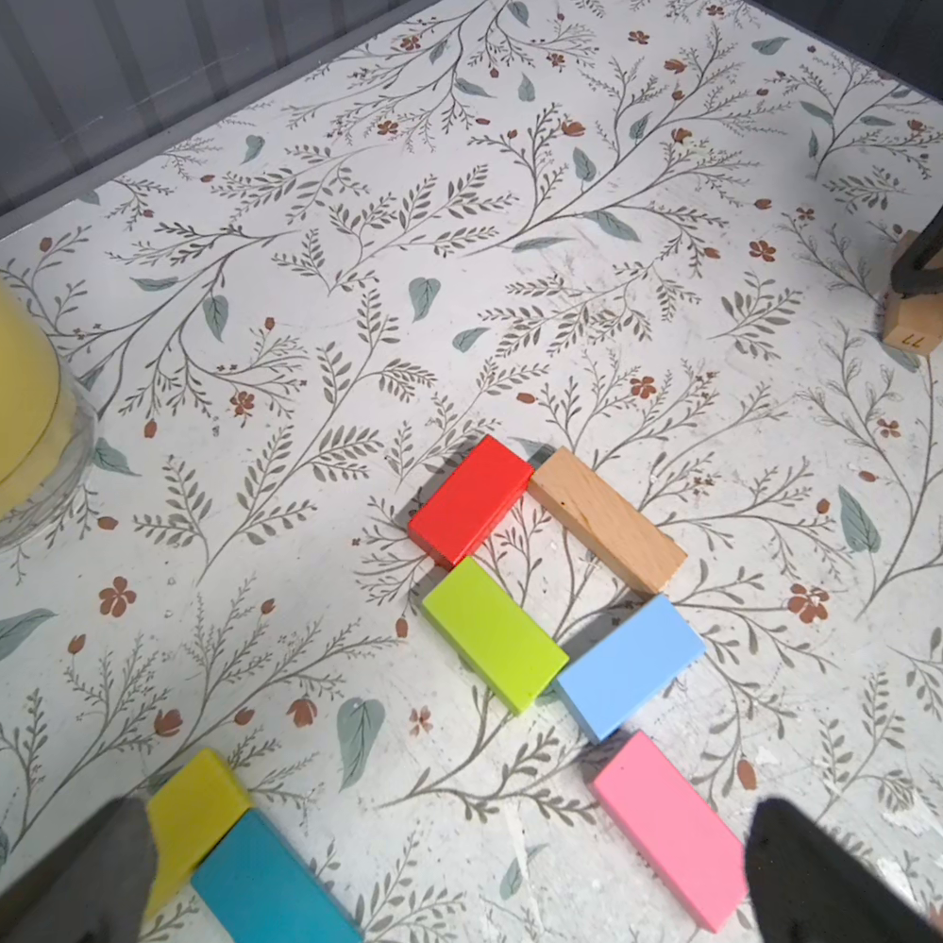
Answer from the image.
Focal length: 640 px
Q: Would you say the pink block located at column 645, row 790 is left or right of the gripper? Format: JSON
A: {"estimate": "right"}
Q: Going 41 cm along the direction the fingers point: short of the red block located at column 487, row 483 still? Format: JSON
A: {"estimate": false}
Q: In this picture, the light blue block located at column 650, row 648 is left of the gripper or right? Format: JSON
A: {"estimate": "right"}
Q: if the hand moves 7 cm straight ahead, does it still fall short of the lime green block located at column 513, row 652
Format: JSON
A: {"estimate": true}
Q: Compute the depth of the pink block located at column 645, row 790 in camera coordinates. Give it in centimetres. Format: JSON
A: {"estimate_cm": 24.3}
Q: Is 43 cm more than the distance from the fingertips to the yellow rectangular block located at column 197, row 806? Format: JSON
A: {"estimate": true}
Q: Is the gripper lined up with the red block located at column 487, row 483 to within 4.4 cm? Format: JSON
A: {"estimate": false}
